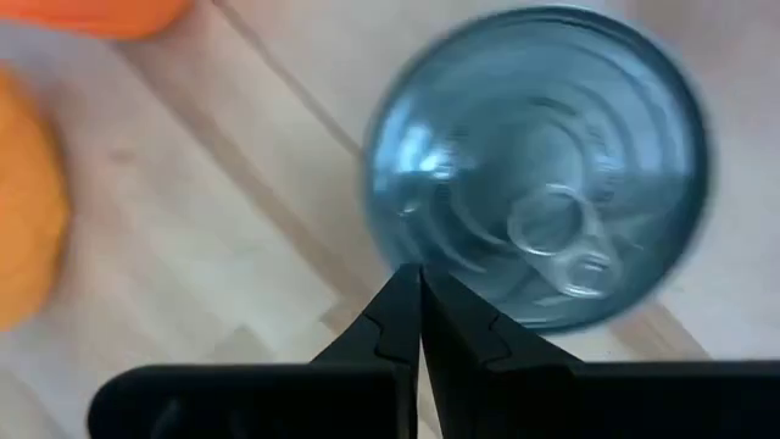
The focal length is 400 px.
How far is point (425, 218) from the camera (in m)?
0.14
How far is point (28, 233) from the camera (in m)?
0.15
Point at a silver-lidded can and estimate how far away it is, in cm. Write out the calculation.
Position in the image: (538, 164)
Edge pixels: (390, 89), (694, 230)
Size in the image = √((694 - 390)² + (230 - 89)²) = 335 px
True size ≈ 10.7 cm
Depth = focal length · true size / size in the image = 400 · 10.7 / 335 = 12.8 cm
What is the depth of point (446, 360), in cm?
7.6
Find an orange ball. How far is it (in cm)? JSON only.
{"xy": [33, 194], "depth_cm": 15.5}
